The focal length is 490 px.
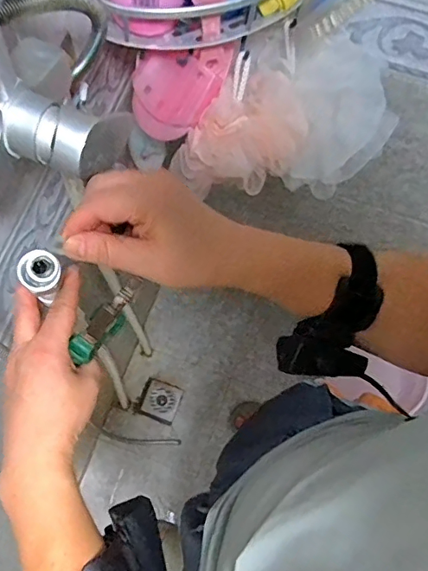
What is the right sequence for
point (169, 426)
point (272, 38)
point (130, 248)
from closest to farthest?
point (130, 248)
point (272, 38)
point (169, 426)

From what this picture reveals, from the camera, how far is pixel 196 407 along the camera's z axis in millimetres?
1356

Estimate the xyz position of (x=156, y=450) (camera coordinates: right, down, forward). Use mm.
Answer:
(-164, 459, 1289)

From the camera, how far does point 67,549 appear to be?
0.292 m

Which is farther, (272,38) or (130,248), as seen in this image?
(272,38)

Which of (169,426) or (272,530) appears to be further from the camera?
(169,426)

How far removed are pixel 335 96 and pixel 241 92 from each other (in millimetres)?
99

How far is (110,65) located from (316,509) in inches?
20.83

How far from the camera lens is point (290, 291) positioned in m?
0.371

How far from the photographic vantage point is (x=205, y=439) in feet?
4.349

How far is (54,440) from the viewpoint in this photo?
0.323m

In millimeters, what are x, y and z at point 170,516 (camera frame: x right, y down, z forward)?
(-124, 643, 1284)

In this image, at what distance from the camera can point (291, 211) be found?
41.48 inches

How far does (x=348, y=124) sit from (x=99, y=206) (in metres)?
0.369

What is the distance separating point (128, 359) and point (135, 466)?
0.977 feet

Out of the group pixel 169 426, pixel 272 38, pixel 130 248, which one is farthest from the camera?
pixel 169 426

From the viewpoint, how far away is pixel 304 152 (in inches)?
23.95

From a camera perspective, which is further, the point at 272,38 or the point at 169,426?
the point at 169,426

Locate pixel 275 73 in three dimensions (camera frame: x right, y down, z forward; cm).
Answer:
(6.3, -22.6, 56.7)

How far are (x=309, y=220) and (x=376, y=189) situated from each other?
18.9cm

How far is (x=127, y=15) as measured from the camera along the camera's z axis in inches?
18.45

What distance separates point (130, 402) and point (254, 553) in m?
1.034

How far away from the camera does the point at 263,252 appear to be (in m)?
0.365
